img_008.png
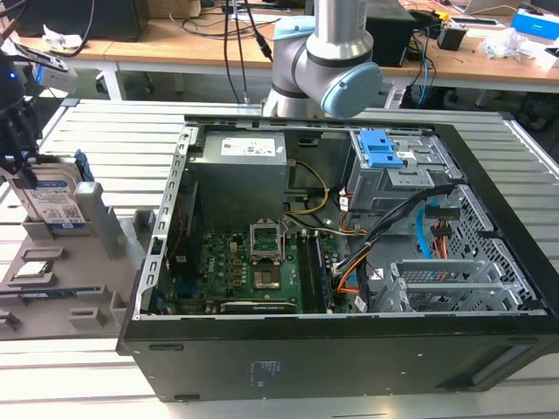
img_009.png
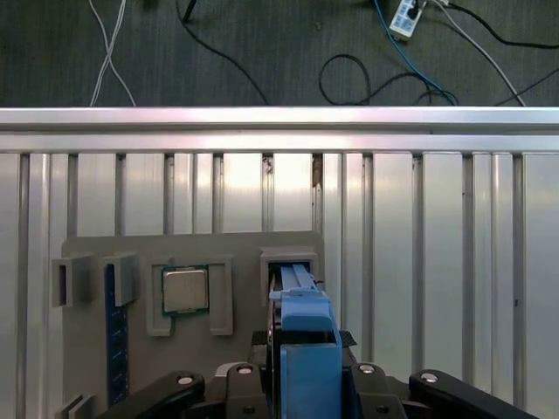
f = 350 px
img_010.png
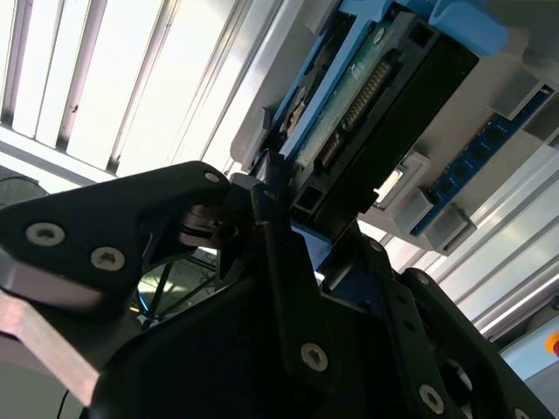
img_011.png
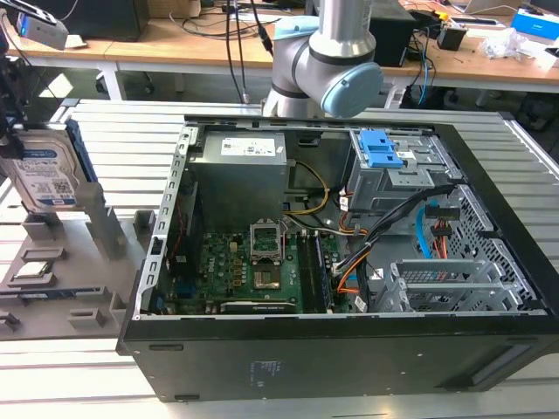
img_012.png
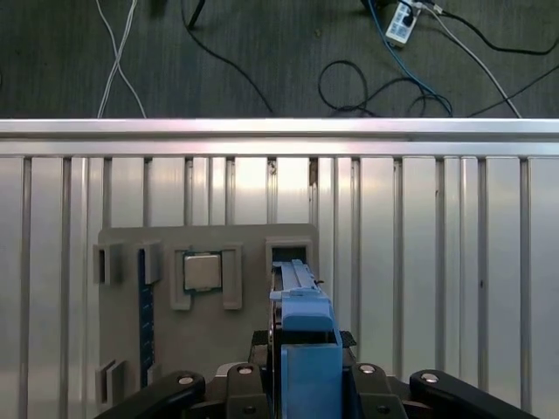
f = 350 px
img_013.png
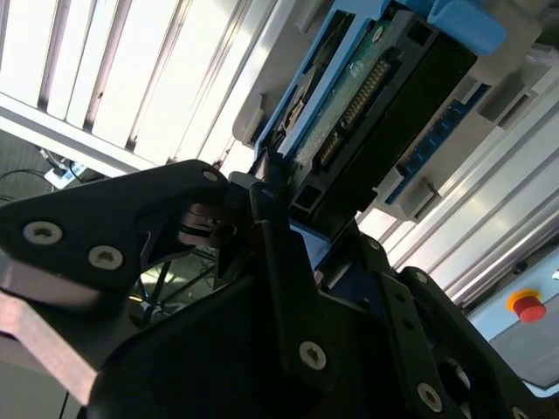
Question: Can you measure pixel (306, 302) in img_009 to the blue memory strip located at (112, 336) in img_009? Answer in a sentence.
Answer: The blue memory strip located at (112, 336) in img_009 lies at a distance from pixel (306, 302) in img_009 of about 0.182 m.

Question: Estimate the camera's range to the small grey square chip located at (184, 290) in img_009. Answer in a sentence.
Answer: The small grey square chip located at (184, 290) in img_009 has a depth from the camera of 0.260 m.

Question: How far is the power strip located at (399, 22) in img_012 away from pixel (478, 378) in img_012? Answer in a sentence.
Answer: From the power strip located at (399, 22) in img_012 to pixel (478, 378) in img_012 it is 1.169 m.

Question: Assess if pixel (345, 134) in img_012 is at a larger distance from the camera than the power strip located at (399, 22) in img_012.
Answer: no

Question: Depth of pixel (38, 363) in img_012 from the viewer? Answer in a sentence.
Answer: From the lens, pixel (38, 363) in img_012 is about 0.332 m away.

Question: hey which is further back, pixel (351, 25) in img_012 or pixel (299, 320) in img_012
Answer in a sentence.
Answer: Of pixel (351, 25) in img_012 and pixel (299, 320) in img_012, the one with the larger depth is pixel (351, 25) in img_012.

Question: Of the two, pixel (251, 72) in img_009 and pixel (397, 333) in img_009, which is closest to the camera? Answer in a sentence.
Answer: Of pixel (251, 72) in img_009 and pixel (397, 333) in img_009, the one in front from the camera's view is pixel (397, 333) in img_009.

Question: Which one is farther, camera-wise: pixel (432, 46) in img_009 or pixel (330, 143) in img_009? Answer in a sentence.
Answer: Of the pair pixel (432, 46) in img_009 and pixel (330, 143) in img_009, the one farther out is pixel (432, 46) in img_009.

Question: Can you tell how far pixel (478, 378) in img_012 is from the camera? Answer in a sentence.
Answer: As far as I can tell, pixel (478, 378) in img_012 is 0.325 m from the camera.

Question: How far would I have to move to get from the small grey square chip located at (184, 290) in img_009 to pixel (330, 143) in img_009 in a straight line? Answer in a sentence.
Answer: The 3D distance between the small grey square chip located at (184, 290) in img_009 and pixel (330, 143) in img_009 comes to 0.161 m.

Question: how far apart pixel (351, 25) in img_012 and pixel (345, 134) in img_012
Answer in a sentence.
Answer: Between pixel (351, 25) in img_012 and pixel (345, 134) in img_012, the distance is 1.039 m.

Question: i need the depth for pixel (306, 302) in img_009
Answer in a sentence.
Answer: As far as I can tell, pixel (306, 302) in img_009 is 0.136 m from the camera.

